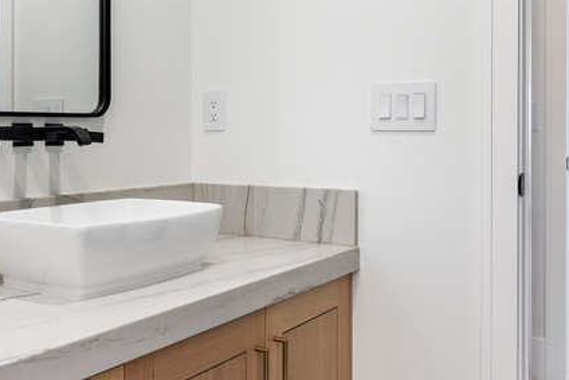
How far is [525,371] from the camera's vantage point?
166 centimetres

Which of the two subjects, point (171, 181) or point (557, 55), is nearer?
point (171, 181)

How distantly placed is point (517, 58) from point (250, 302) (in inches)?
30.5

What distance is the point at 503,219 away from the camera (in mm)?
1606

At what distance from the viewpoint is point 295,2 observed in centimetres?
181

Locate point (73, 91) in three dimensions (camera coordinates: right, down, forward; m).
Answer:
(-0.50, -0.23, 1.62)

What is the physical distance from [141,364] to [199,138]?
97cm

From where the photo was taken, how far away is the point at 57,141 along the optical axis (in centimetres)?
148

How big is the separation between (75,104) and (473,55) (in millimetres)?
912

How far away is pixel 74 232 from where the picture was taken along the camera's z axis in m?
1.14

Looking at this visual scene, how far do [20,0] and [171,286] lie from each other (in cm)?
71

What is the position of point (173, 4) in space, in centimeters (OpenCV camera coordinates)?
(-31, -51, 191)

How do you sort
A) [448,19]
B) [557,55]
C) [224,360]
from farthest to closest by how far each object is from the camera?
1. [557,55]
2. [448,19]
3. [224,360]

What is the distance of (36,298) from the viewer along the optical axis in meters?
1.20

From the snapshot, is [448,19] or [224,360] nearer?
[224,360]

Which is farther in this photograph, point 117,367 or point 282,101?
point 282,101

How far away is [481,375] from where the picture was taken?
1.67 meters

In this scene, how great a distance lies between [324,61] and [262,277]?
63cm

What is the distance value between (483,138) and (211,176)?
0.75 m

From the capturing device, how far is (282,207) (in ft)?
6.13

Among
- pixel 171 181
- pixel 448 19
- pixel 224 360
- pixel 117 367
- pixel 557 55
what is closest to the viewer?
pixel 117 367

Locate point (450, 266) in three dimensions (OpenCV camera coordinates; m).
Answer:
(0.37, 0.17, 1.69)

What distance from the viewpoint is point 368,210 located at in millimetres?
1770
